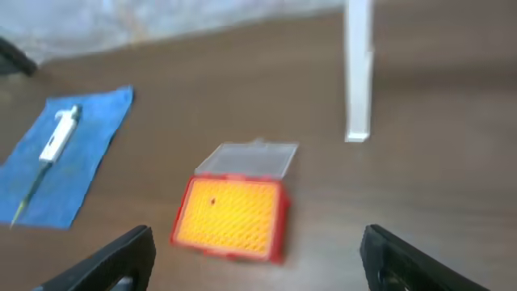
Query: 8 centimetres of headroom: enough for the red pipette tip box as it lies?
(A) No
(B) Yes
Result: B
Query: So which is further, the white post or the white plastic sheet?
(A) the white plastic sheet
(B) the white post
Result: A
